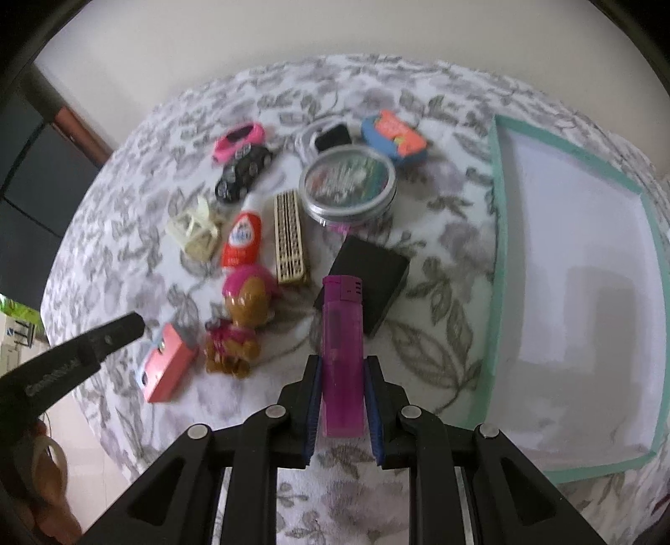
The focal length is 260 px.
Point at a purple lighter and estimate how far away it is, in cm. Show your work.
Pixel: (343, 409)
Endpoints: (322, 356), (362, 356)
Size in the image = 362 − 322 = 40 px
Actual size ≈ 1.8 cm
Depth = focal length × actual size / size in the image = 260 × 1.8 / 40 = 11.7 cm
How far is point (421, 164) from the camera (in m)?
0.198
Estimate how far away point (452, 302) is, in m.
0.160
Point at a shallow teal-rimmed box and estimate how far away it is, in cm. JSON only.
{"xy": [487, 379], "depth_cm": 12.3}
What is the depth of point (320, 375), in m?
0.108
